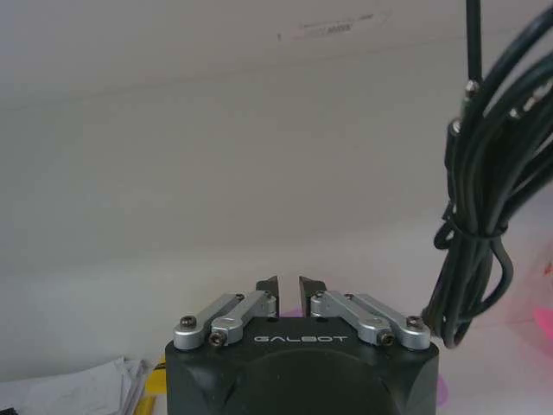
which one closer to camera, the spot at <187, 283> or the spot at <303, 65>?
The spot at <303, 65>.
What's the camera's distance to the spot at <181, 265>?
41.2 centimeters.
Report the depth value at the spot at <397, 172>.
38.1 centimeters.
